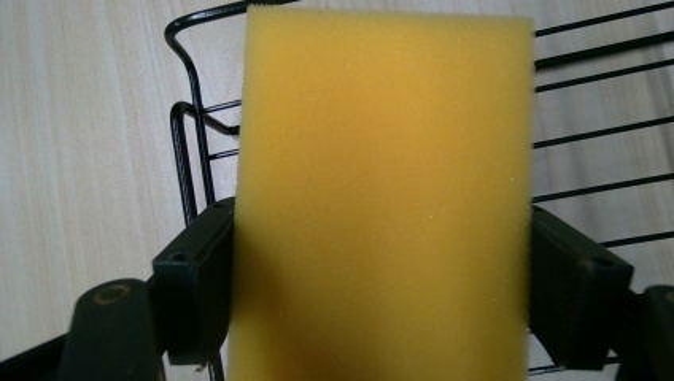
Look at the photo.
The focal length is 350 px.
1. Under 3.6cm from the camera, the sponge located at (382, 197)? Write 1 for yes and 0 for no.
0
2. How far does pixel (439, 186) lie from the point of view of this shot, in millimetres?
69
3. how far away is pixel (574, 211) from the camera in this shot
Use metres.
0.14
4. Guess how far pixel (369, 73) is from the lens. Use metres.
0.07
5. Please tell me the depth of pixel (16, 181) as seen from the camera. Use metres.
0.17
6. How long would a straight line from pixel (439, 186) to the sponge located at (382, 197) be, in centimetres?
1
